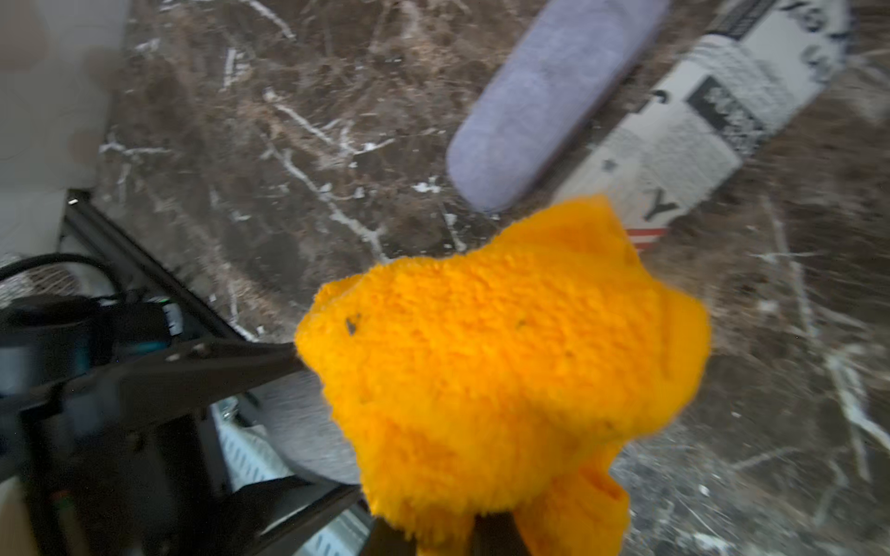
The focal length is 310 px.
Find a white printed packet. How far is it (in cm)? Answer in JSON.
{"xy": [697, 130], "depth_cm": 16.4}
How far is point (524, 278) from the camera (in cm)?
6.9
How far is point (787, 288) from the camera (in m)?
0.179
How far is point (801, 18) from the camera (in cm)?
14.9
